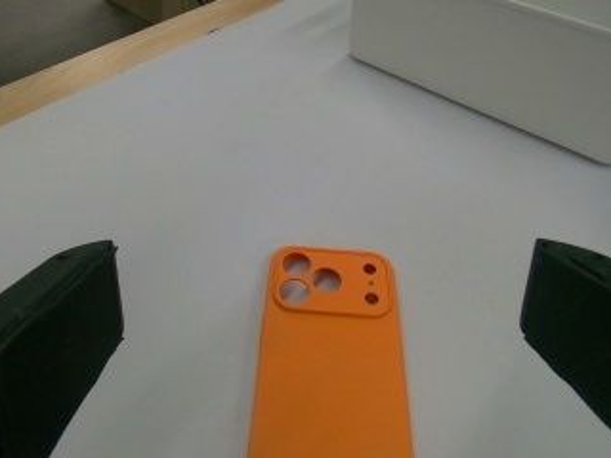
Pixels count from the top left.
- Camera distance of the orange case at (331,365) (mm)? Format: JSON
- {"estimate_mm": 210}
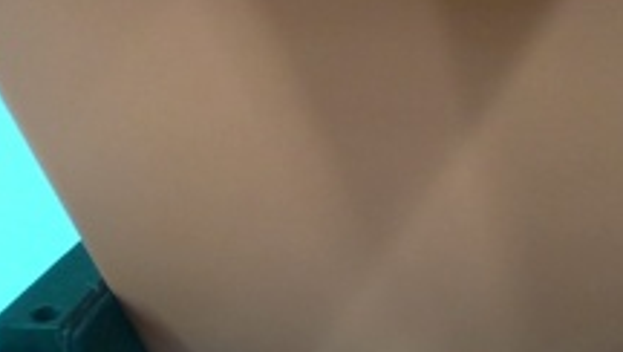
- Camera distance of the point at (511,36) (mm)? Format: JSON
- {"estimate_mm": 38}
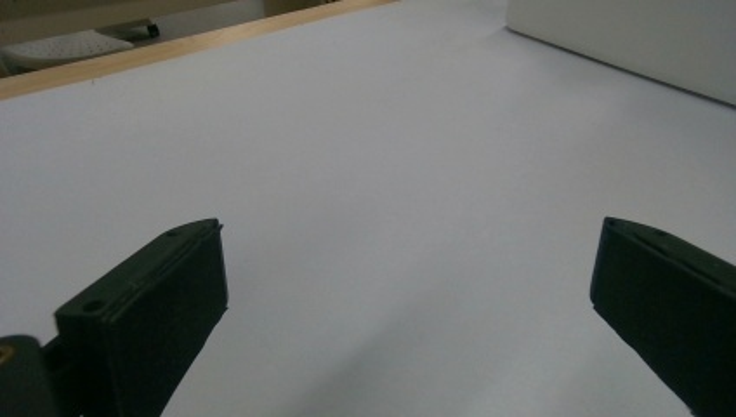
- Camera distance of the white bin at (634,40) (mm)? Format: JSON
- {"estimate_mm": 330}
